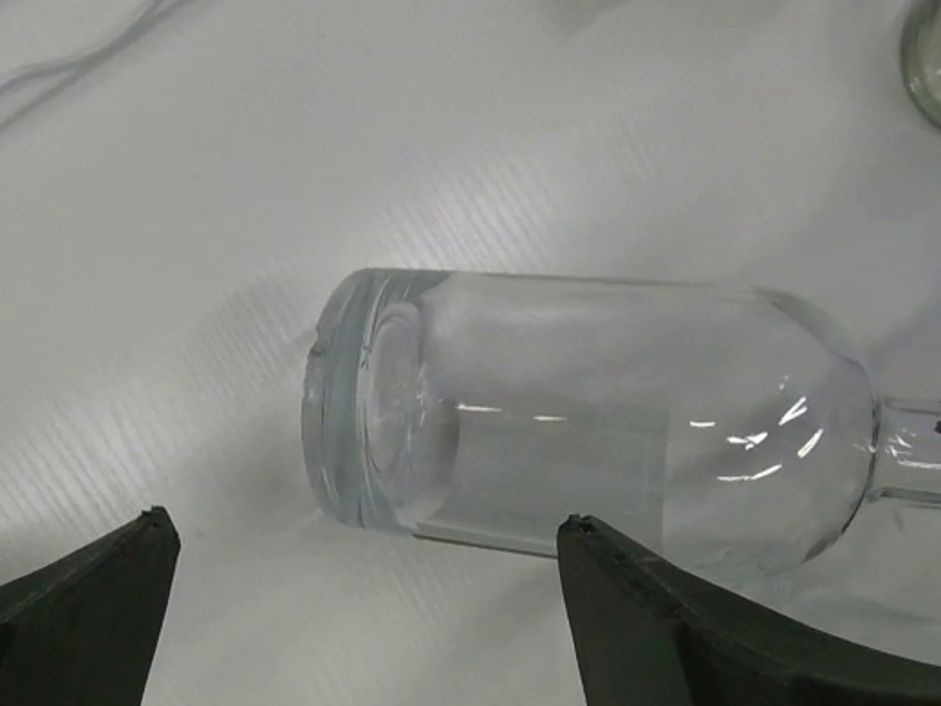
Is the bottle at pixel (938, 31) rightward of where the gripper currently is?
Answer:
yes
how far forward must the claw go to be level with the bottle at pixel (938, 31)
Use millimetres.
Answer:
273 millimetres
